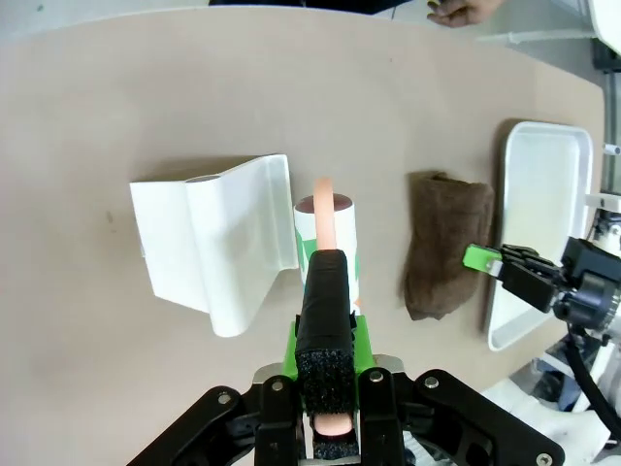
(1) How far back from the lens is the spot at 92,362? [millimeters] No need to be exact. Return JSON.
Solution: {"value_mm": 281}
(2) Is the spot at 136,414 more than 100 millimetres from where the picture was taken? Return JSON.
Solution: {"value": true}
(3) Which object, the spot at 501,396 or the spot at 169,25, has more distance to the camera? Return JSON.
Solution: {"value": "spot at 501,396"}
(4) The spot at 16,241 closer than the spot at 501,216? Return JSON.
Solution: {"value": true}
